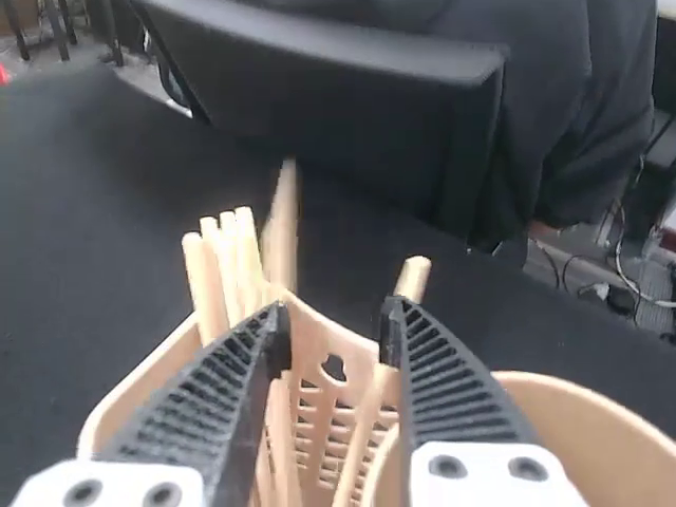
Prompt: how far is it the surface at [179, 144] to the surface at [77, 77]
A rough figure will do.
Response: about 15 cm

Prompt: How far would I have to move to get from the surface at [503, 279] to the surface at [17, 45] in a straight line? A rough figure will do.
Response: about 107 cm

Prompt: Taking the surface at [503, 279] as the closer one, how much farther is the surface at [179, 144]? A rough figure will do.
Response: about 7 cm

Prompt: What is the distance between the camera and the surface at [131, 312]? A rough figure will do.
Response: about 32 cm

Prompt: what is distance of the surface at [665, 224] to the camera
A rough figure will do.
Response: about 123 cm

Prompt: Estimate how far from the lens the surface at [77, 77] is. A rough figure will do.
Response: about 48 cm

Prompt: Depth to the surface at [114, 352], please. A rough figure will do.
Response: about 30 cm

